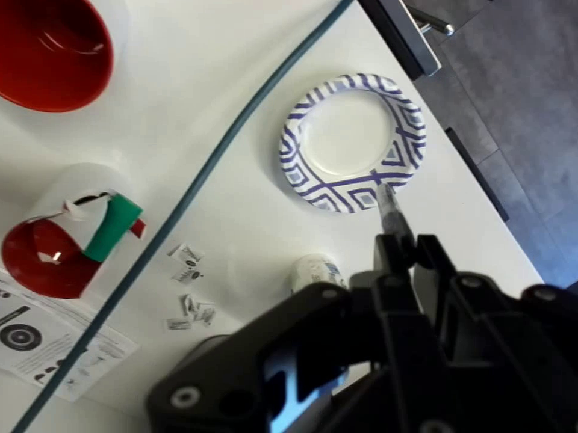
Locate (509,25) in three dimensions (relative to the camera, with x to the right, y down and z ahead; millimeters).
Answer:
(664, -578, 1288)

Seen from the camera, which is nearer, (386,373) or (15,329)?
(386,373)

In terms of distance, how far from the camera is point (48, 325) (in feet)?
1.830

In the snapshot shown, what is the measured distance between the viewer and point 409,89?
0.439 meters

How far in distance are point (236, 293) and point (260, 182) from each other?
0.542 ft

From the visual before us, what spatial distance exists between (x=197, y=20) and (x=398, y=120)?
0.216 meters

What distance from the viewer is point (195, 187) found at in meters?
0.382

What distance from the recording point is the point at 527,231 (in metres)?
1.735

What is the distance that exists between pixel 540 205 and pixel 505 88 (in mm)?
548

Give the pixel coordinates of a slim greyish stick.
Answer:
(391, 213)

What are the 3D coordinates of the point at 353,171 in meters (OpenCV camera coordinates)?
(0.073, -0.051, 0.496)

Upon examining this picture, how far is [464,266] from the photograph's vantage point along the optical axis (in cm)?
59.9

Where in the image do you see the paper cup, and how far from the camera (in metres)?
(315, 270), 0.526 metres

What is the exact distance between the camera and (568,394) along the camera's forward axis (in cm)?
7.3

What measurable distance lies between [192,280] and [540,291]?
48.3 cm

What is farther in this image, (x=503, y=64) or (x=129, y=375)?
(x=503, y=64)

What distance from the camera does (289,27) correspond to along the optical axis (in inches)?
15.94

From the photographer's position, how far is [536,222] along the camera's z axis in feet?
5.616

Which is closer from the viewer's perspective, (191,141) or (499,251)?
(191,141)
